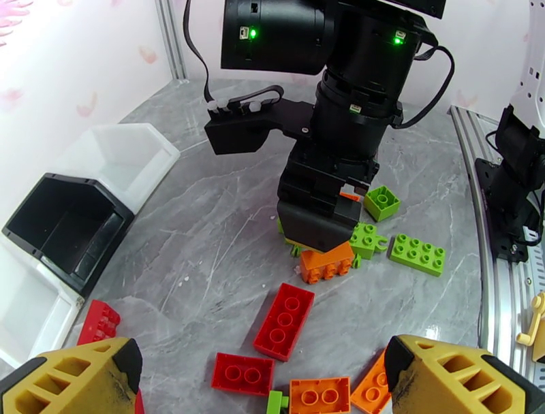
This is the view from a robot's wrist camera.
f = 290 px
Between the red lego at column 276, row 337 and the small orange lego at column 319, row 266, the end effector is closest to the red lego.
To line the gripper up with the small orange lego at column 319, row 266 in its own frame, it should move 5.0cm to the right and 7.7cm down.
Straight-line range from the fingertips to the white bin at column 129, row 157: 39.6cm.
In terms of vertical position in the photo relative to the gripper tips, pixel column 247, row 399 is further down.
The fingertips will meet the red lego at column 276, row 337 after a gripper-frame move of 0.9cm to the right, 11.1cm down and 9.6cm forward.
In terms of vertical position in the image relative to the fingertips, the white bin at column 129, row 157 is further up.
